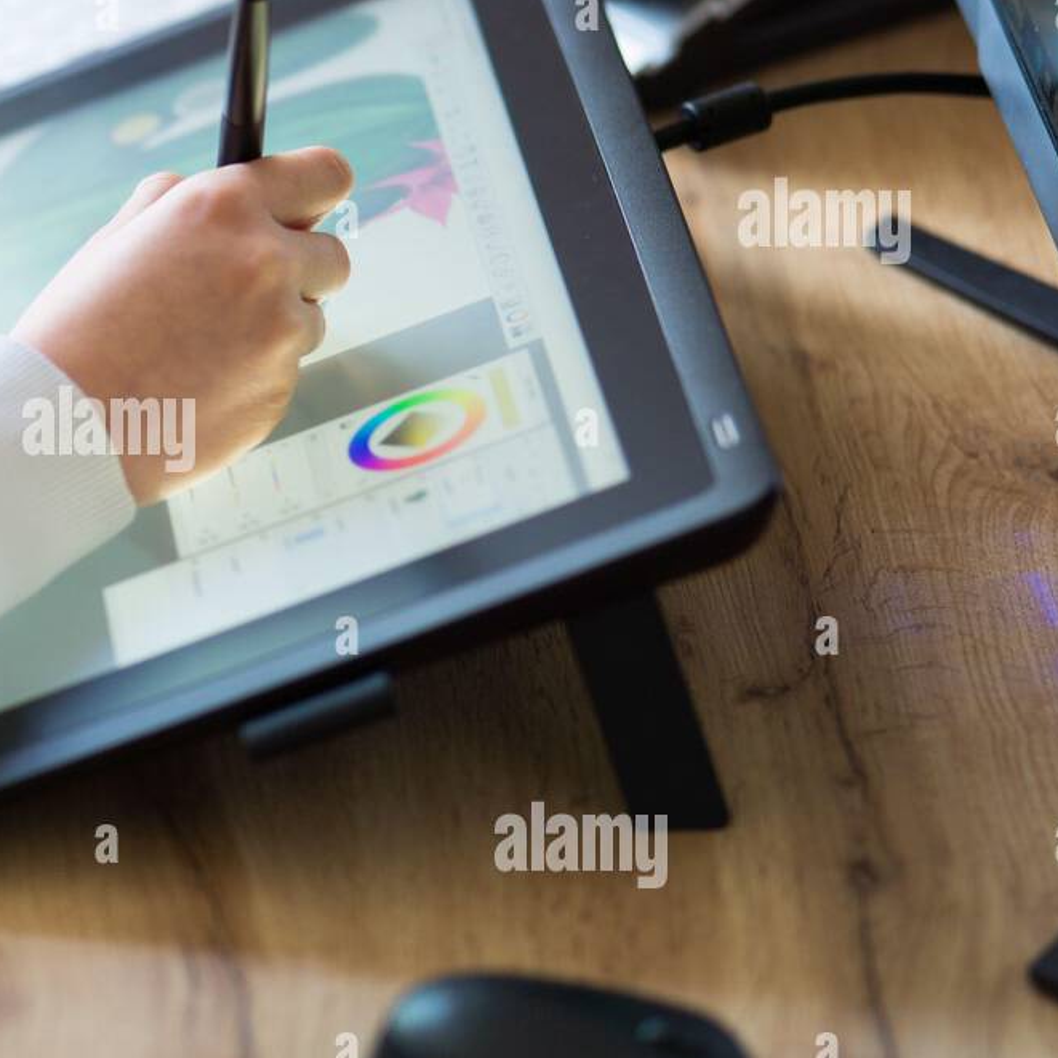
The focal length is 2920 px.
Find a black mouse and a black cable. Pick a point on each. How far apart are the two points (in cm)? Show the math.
Black mouse: pixel (553, 1055), depth ~ 82.4 cm
Black cable: pixel (769, 104), depth ~ 108.7 cm
Gap across the image ~ 32.7 cm
Depth gap = 108.7 - 82.4 = 26.3 cm
Straight-line distance = sqrt(gap across the image**2 + depth gap**2) = sqrt(32.7**2 + 26.3**2) = 42.0 cm
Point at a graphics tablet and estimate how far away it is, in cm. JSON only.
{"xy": [391, 437], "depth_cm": 93.9}
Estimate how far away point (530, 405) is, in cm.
92.0
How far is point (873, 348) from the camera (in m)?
1.08
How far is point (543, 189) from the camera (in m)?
0.96
